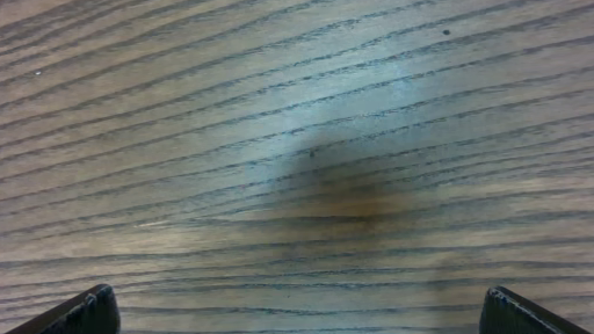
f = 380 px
The range from the camera to the spot at x=434, y=101 is 138 mm.
In camera coordinates, the spot at x=212, y=69 has a depth of 148 mm.
The segment joining the spot at x=369, y=300 and the spot at x=212, y=69 has a length of 108 mm.
